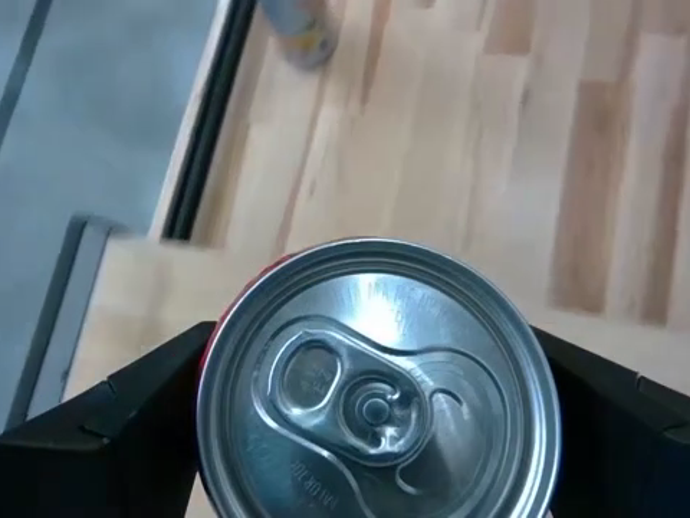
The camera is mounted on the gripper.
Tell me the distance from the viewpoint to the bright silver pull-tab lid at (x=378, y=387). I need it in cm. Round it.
8 centimeters.
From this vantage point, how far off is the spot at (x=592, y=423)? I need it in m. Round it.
0.07 meters.
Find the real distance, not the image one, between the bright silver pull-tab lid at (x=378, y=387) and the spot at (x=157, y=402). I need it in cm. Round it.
4 centimeters.
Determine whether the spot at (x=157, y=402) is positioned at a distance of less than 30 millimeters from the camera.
No.
